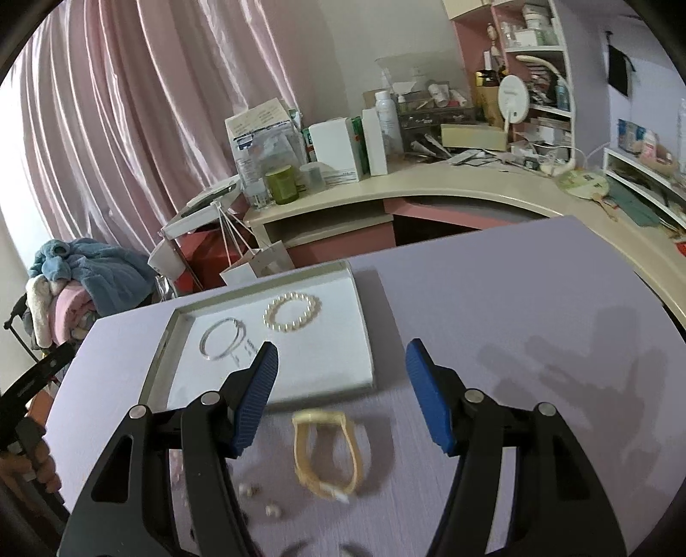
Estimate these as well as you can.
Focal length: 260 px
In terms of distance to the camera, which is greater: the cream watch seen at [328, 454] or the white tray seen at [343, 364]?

the white tray

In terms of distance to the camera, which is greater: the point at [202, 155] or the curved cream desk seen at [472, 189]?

the point at [202, 155]

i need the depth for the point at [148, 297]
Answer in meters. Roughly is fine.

1.04 m

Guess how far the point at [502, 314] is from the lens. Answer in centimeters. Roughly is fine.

25 cm

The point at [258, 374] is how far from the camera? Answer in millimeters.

92 mm

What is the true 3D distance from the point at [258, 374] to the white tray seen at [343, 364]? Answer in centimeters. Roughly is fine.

18 cm

